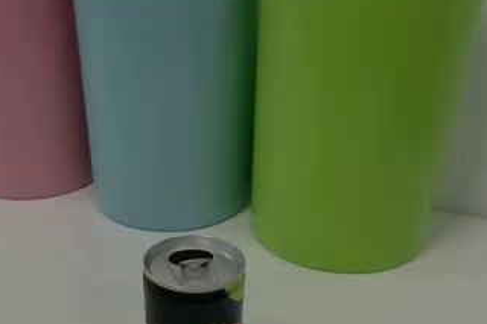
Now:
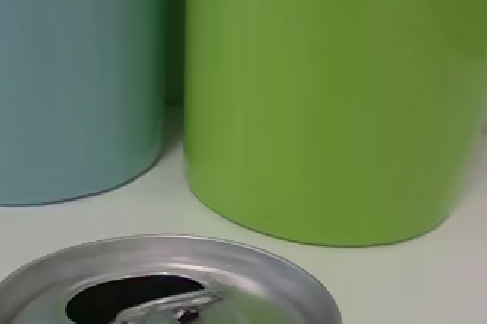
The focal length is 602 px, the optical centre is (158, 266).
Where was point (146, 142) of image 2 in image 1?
[229, 201]
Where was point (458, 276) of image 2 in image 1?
[393, 294]
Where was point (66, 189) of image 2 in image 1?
[177, 223]
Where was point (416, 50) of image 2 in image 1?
[362, 165]
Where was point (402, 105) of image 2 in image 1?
[357, 193]
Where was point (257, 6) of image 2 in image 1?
[281, 137]
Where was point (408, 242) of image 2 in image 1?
[372, 274]
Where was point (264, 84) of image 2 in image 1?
[284, 176]
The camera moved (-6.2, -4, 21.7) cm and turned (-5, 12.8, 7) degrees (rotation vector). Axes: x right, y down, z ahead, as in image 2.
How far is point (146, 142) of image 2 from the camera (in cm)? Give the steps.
Same point in image 1: (229, 201)
Lens distortion: small
With the camera's turn undone = (229, 201) rotated by (5, -12.8, -7) degrees = (82, 147)
Disparity in x = 82 - 146 = -64 px
Pixels from centre = 82 - 158 = -76 px
Depth = (focal length * move right - pixels from centre * move ahead) / disparity = (602 * (-6.2) - (-76) * 21.7) / (-64) = (-3732.4 - (-1649.2)) / (-64) = -2083.2 / (-64) = 32.5 cm
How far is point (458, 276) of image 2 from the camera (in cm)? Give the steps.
Same point in image 1: (393, 294)
Lens distortion: small
With the camera's turn undone = (393, 294) rotated by (5, -12.8, -7) degrees = (247, 222)
Disparity in x = 247 - 458 = -211 px
Pixels from centre = 247 - 158 = 89 px
Depth = (focal length * move right - pixels from centre * move ahead) / disparity = (602 * (-6.2) - 89 * 21.7) / (-211) = (-3732.4 - 1931.3) / (-211) = -5663.7 / (-211) = 26.8 cm
